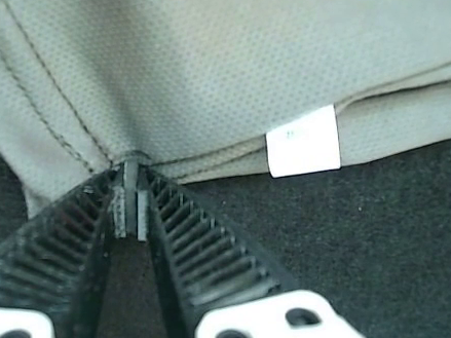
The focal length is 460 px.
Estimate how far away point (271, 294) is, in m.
0.09
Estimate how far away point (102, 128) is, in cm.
14.9
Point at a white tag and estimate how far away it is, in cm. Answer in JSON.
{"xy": [304, 140], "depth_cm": 15.7}
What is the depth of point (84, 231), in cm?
11.3
